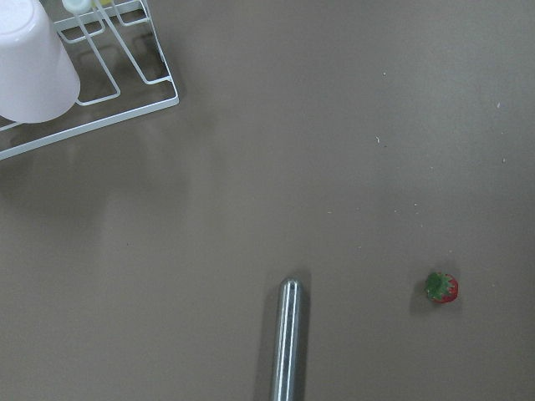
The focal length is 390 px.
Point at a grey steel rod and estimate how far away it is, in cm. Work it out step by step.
Pixel: (287, 342)
Endpoints: (276, 339), (298, 341)
Apparent span = √((298 - 276)² + (341 - 339)²) = 22 px
Actual span ≈ 2.1 cm
Distance = focal length × actual span / apparent span = 390 × 2.1 / 22 = 37.2 cm
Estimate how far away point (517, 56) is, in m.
0.498
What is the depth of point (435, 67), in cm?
48.2
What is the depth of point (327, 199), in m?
0.428
